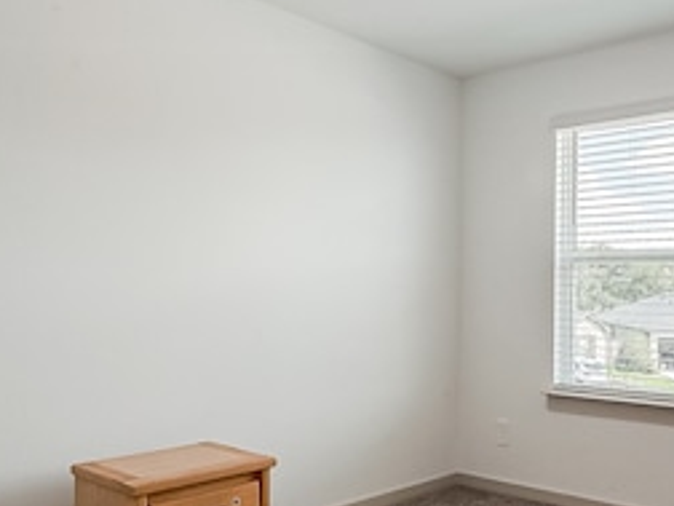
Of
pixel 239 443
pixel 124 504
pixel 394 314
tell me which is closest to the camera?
pixel 124 504

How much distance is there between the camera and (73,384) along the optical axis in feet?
10.4

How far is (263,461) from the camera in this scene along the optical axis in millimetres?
2948

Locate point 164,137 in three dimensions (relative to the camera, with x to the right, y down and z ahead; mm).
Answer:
(-672, -481, 3414)

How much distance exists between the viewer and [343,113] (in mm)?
4062

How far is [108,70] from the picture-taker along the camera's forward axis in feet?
10.7

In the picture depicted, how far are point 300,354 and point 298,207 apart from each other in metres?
0.72

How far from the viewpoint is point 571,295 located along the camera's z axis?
4.08 metres

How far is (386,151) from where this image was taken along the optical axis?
4.26m

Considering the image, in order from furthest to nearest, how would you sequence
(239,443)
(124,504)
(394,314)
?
(394,314)
(239,443)
(124,504)

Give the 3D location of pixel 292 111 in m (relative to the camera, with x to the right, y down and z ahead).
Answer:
(-0.18, -0.69, 3.85)

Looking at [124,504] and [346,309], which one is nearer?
[124,504]

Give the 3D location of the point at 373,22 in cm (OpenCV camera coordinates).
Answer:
(21, -116, 387)

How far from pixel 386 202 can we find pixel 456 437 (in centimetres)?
149

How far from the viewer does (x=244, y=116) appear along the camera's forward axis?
3670 millimetres

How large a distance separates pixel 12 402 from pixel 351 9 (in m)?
2.18

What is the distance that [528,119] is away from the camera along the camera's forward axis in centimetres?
425

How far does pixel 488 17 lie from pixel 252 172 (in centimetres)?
135

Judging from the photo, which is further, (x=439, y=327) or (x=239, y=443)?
(x=439, y=327)

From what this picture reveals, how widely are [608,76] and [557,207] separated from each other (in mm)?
768

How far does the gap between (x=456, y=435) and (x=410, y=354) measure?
24.9 inches

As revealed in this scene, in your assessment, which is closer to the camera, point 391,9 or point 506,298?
point 391,9

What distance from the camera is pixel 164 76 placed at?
11.2ft
